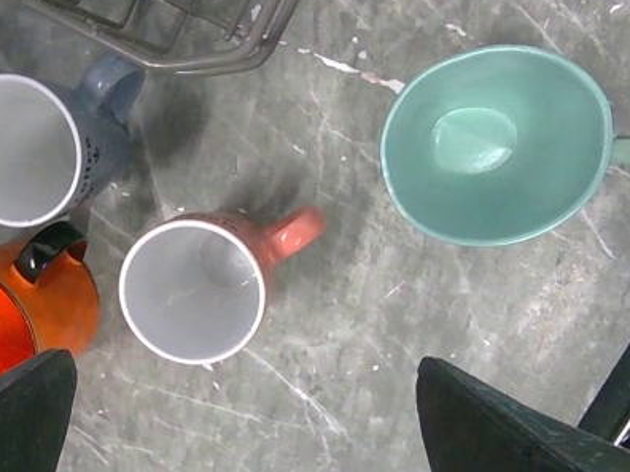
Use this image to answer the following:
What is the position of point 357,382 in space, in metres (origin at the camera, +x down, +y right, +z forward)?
(0.088, 0.025, 0.372)

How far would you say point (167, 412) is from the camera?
15.25 inches

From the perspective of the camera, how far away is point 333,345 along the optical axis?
0.369 meters

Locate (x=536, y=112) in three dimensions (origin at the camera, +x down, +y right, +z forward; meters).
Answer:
(-0.060, 0.107, 0.321)

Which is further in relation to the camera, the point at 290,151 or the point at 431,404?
the point at 290,151

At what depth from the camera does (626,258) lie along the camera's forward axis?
0.346 meters

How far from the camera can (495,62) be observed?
0.954 ft

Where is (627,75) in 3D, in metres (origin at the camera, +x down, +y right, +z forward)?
(-0.078, 0.152, 0.329)

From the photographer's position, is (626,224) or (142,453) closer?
(626,224)

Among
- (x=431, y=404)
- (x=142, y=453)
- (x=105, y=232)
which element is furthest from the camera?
(x=142, y=453)

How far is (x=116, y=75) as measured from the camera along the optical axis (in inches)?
11.27

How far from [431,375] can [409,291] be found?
0.689 feet

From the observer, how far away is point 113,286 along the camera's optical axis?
37.5 cm

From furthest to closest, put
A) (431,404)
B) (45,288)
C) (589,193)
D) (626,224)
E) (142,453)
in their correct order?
(142,453)
(626,224)
(45,288)
(589,193)
(431,404)

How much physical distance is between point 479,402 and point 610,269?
25.7 cm

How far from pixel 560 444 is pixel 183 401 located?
1.048ft

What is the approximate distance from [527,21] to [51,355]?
0.291 m

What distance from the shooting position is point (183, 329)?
302mm

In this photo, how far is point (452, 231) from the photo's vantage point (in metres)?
0.292

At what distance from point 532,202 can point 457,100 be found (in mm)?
66

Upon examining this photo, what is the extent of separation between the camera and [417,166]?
0.330 meters

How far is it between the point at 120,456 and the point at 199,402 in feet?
0.238
